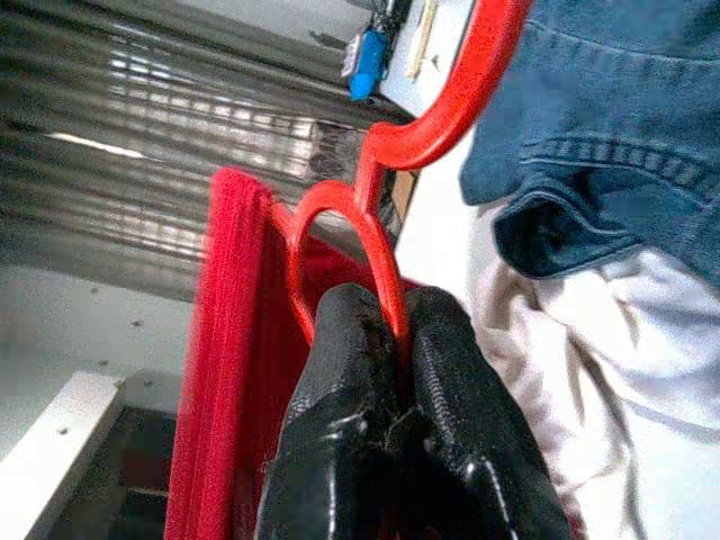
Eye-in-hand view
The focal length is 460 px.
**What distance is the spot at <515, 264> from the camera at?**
Its depth is about 0.222 metres.

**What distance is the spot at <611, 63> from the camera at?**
Its depth is about 0.190 metres.

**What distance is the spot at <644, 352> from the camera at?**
Its depth is about 0.159 metres.

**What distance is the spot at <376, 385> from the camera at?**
Its depth is about 0.062 metres.

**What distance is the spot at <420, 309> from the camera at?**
Its depth is about 0.080 metres.

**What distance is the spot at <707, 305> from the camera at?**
Its depth is about 0.137 metres.

